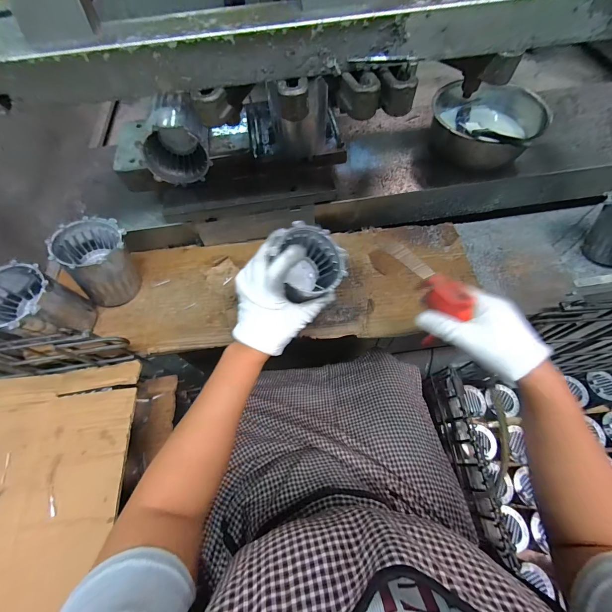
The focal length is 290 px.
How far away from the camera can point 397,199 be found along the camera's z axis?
550 millimetres

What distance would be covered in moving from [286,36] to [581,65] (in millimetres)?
1154

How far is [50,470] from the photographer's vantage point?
0.396 metres

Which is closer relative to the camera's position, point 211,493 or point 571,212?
point 211,493

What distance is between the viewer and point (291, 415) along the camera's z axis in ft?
1.928

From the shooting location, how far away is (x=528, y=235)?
0.534 metres

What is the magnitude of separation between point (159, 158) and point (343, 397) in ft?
1.808

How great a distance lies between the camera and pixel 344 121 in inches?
25.21

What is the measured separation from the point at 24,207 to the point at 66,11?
0.448 m

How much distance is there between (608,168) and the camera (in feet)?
1.728

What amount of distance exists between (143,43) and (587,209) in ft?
2.745

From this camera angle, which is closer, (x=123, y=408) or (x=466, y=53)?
(x=466, y=53)

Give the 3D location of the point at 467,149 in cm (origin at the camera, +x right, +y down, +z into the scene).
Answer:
(27.7, -26.9, 50.5)

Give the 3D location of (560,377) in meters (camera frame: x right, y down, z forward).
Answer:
(0.254, 0.071, 0.294)

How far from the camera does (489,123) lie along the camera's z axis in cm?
54.5

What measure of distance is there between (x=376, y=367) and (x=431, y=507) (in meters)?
0.294

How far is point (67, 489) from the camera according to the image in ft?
1.252

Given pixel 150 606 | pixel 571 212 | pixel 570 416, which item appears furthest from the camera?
pixel 571 212

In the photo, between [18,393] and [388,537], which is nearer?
[388,537]

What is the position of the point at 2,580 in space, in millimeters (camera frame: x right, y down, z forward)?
(-360, 326, 349)

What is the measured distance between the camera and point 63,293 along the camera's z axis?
1.403ft

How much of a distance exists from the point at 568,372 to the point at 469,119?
773mm

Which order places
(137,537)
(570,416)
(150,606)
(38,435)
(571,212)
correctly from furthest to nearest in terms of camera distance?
(571,212)
(38,435)
(570,416)
(137,537)
(150,606)
